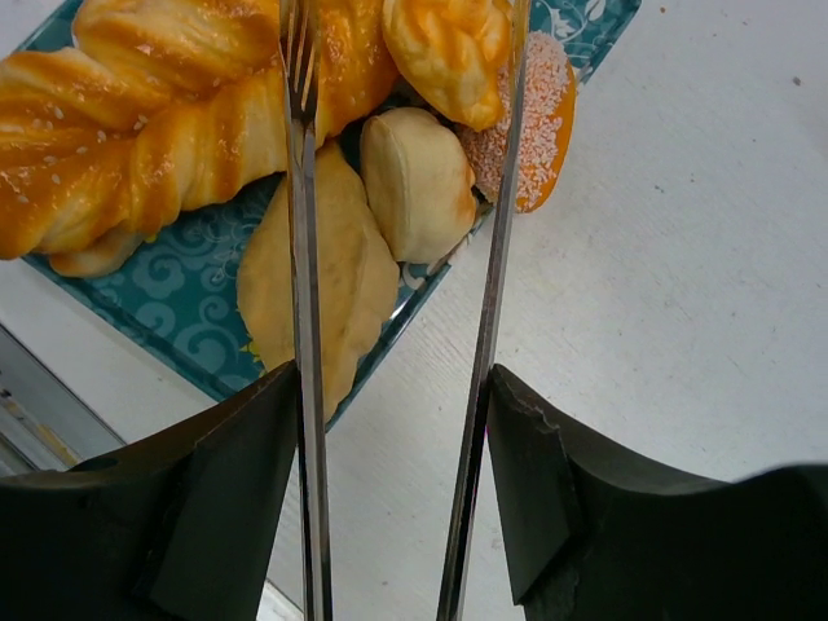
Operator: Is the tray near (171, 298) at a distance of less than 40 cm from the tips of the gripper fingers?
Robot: yep
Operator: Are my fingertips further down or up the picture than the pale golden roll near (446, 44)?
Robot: In the picture, the fingertips appear further down.
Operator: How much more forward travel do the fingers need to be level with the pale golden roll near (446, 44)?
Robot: I'd say 15.2 cm.
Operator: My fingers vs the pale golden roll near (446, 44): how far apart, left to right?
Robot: Looks like 2.0 cm to the right.
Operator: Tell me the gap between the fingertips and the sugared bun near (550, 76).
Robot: The gap is 19.9 cm.
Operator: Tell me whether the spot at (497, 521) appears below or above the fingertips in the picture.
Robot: In the picture, the spot at (497, 521) is below the fingertips.
